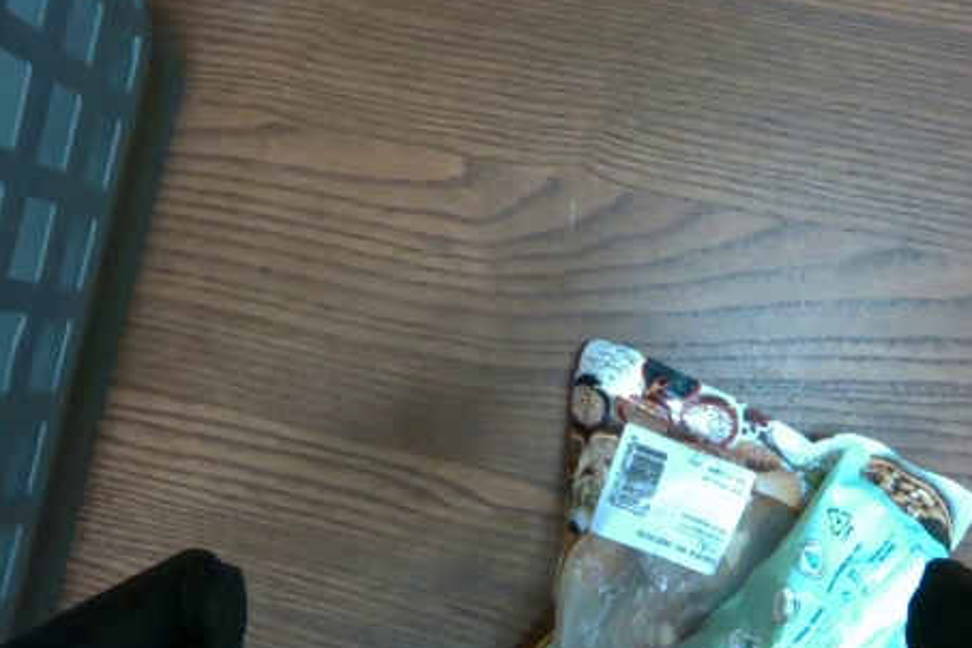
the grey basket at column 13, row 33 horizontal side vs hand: left
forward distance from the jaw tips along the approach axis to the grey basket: 13.6 cm
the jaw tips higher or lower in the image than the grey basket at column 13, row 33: lower
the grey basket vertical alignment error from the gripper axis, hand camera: up by 6.6 cm
